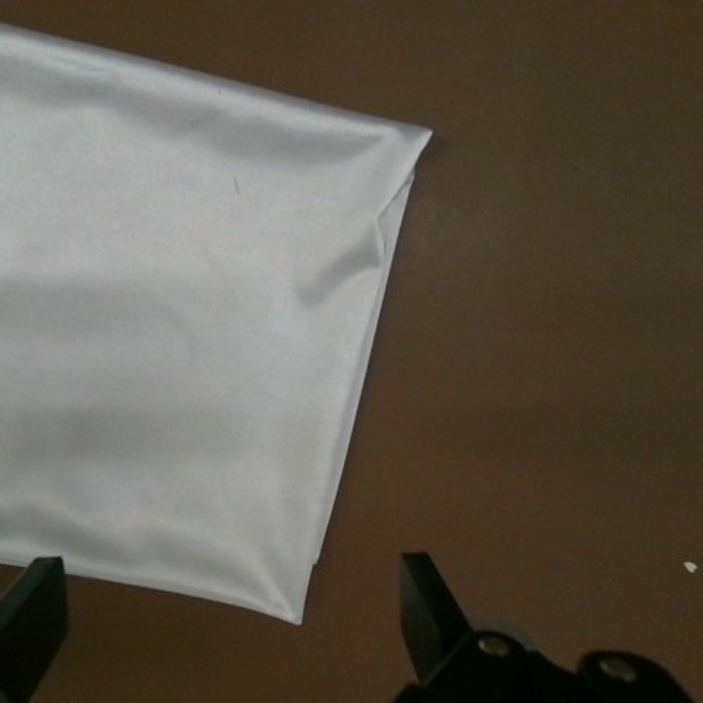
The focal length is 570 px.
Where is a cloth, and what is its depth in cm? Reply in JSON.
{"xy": [76, 352], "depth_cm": 38.4}
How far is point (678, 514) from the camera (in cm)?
43.3
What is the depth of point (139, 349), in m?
0.386
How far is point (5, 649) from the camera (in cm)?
11.4
